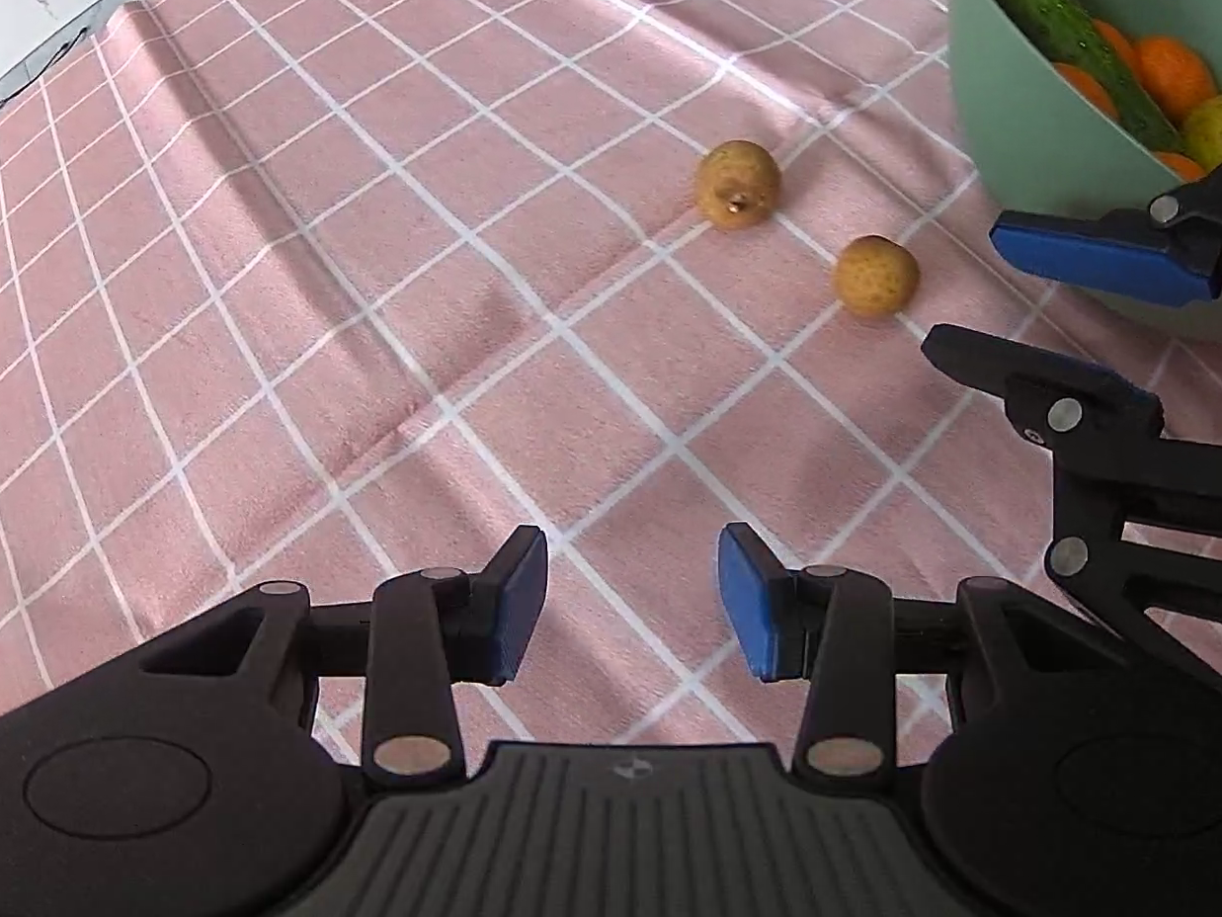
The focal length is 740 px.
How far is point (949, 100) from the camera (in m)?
0.254
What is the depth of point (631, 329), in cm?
21.0
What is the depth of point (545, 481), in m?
0.189
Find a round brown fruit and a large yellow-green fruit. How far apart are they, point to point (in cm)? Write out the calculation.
Round brown fruit: at (739, 177), depth ≈ 20.8 cm
Large yellow-green fruit: at (1217, 119), depth ≈ 19.3 cm
Gap in the image plane ≈ 18.4 cm
Depth gap = 20.8 - 19.3 = 1.5 cm
Straight-line distance = √(gap in the image plane² + depth gap²) = √(18.4² + 1.5²) = 18.5 cm
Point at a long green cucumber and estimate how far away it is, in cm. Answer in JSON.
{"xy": [1035, 3], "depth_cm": 19.9}
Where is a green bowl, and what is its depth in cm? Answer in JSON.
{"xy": [1047, 150], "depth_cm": 16.9}
